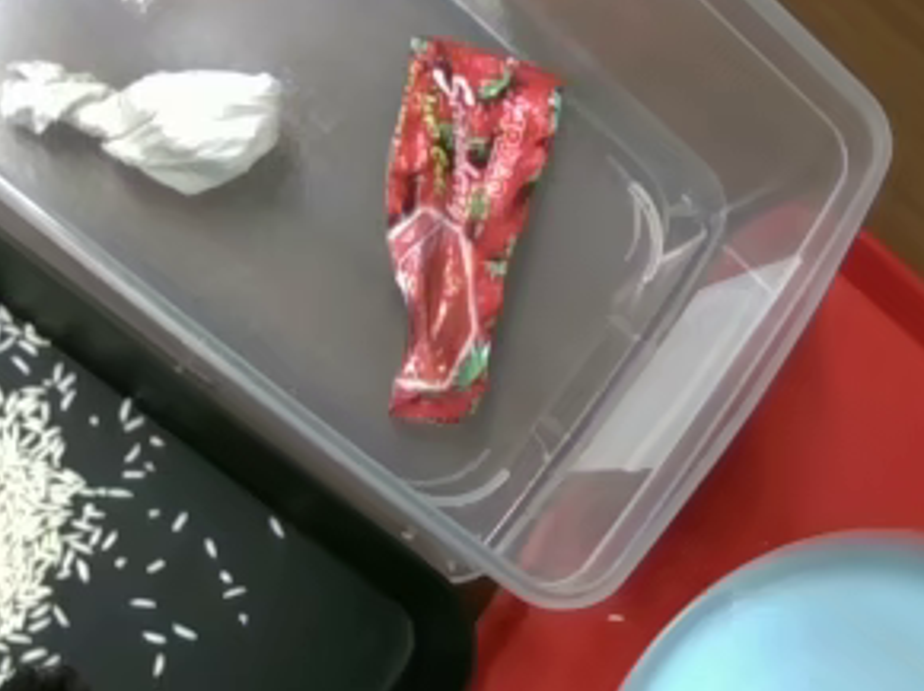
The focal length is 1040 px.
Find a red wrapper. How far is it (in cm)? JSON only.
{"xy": [482, 103], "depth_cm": 36.3}
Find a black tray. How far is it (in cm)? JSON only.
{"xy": [339, 673], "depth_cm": 31.8}
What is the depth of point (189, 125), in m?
0.304
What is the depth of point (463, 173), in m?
0.356
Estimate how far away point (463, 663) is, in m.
0.315
